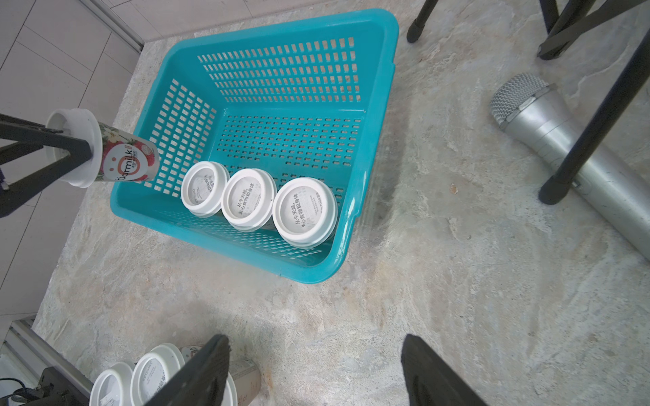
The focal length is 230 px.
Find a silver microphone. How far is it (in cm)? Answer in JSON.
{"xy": [563, 134], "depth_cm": 21.0}
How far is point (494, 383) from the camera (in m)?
0.215
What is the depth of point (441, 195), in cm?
26.9
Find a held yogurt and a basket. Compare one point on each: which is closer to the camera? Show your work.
Held yogurt: at (119, 162), depth: about 25.3 cm
Basket: at (383, 88), depth: about 21.1 cm
Comparison: 21.1 < 25.3
Closer to the camera: basket
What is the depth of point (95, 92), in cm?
62.1
